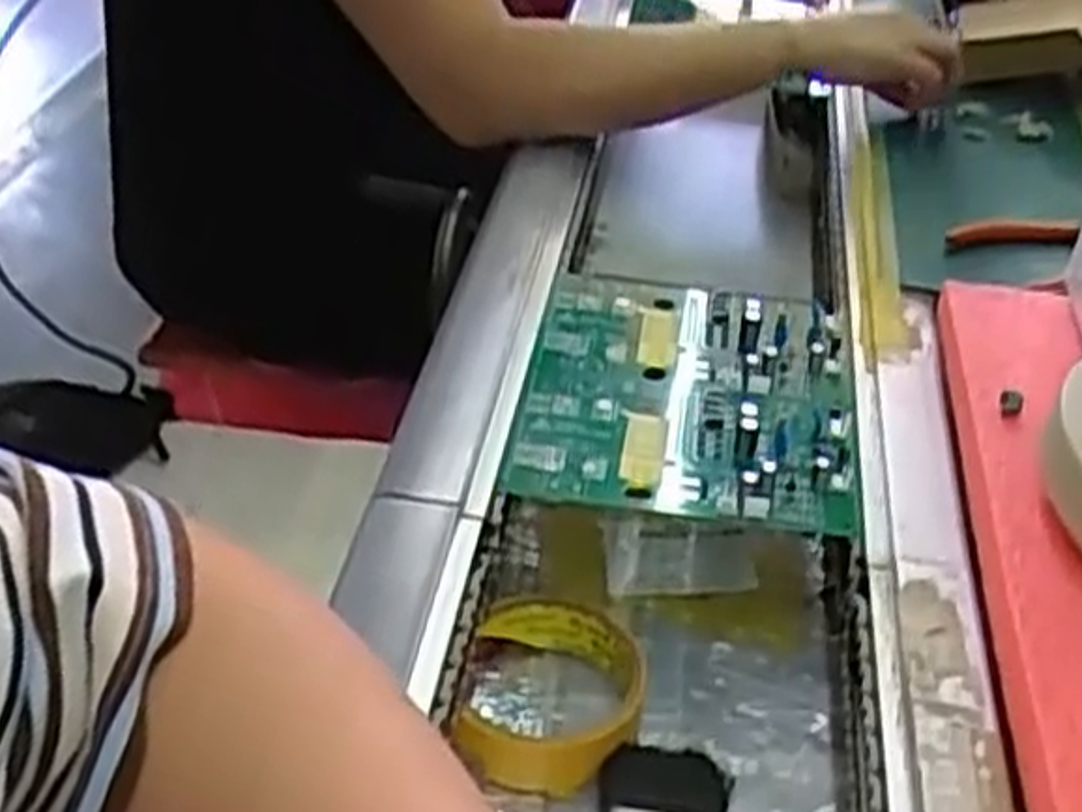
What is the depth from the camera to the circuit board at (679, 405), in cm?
67.4
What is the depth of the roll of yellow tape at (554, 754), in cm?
59.6
